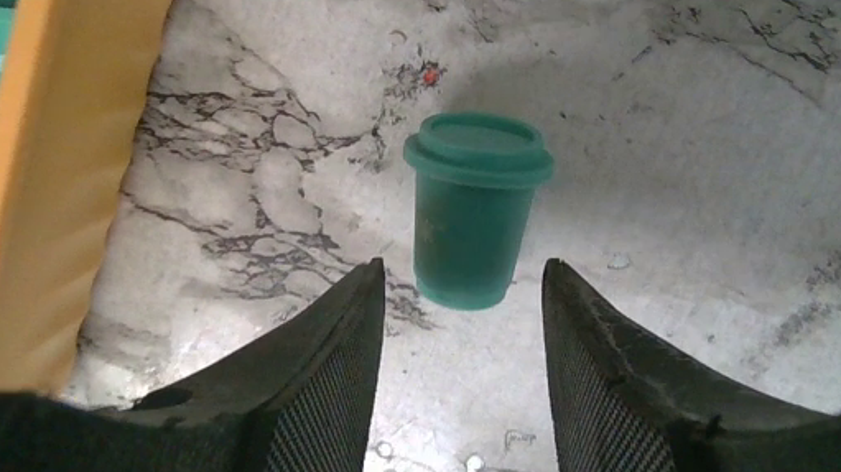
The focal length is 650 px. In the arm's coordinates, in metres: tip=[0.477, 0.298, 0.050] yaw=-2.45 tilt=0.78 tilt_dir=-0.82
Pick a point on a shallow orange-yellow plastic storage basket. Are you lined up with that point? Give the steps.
Shallow orange-yellow plastic storage basket: pixel (58, 51)
Spot straight below the gripper: (450, 275)
Offset right in the image ≈ -0.070 m
Offset up in the image ≈ 0.049 m
Image right, in the arm's axes = (cos(yaw), sin(yaw)) = (cos(-2.45), sin(-2.45)) = (-0.770, -0.638)
Image up, in the arm's axes = (-sin(yaw), cos(yaw)) = (0.638, -0.770)
Move = offset right × image right + offset up × image up = -0.070 × (-0.770, -0.638) + 0.049 × (0.638, -0.770) = (0.085, 0.007) m
Goal = tip + move = (0.477, 0.298) + (0.085, 0.007) = (0.562, 0.305) m
Length of the move = √(0.085² + 0.007²) = 0.085 m
Lined up (within 0.02 m)? 0.085 ≥ 0.02, so no
